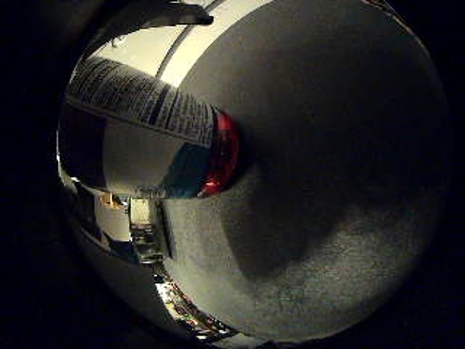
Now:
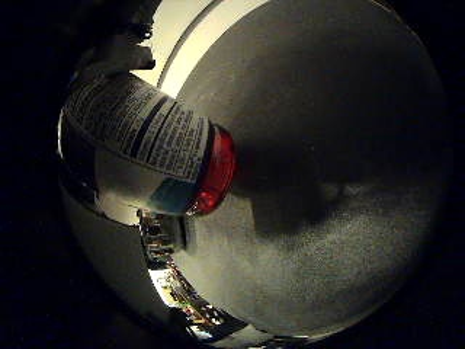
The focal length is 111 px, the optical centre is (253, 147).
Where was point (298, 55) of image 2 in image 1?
[237, 84]
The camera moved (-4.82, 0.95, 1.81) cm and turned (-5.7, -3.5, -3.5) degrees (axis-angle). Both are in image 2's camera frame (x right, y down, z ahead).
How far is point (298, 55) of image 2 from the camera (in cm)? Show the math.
In image 1: (237, 84)
Lens distortion: too large to triangulate
Estimated depth: about 8.0 cm
